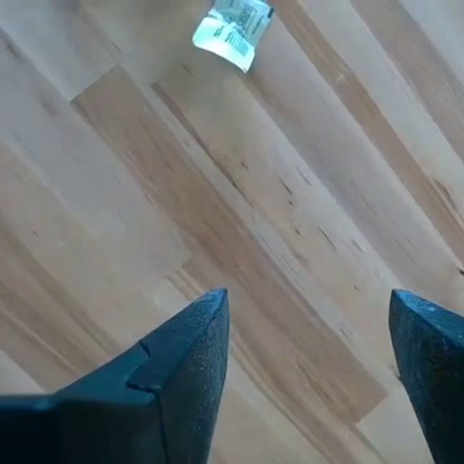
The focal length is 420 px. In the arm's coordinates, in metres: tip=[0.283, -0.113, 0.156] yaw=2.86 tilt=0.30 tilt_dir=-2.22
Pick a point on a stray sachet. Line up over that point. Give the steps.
Stray sachet: at (235, 23)
Going straight down, the gripper lands at: (260, 242)
Offset right in the image ≈ -0.017 m
Offset up in the image ≈ 0.136 m
Image right, in the arm's axes = (cos(yaw), sin(yaw)) = (cos(2.86), sin(2.86)) = (-0.961, 0.278)
Image up, in the arm's axes = (-sin(yaw), cos(yaw)) = (-0.278, -0.961)
Move = offset right × image right + offset up × image up = -0.017 × (-0.961, 0.278) + 0.136 × (-0.278, -0.961) = (-0.021, -0.135) m
New position = tip + move = (0.283, -0.113) + (-0.021, -0.135) = (0.262, -0.248) m
Length of the move = √((-0.021)² + (-0.135)²) = 0.137 m
Lined up before the move (within 0.02 m)? 0.137 ≥ 0.02, so no
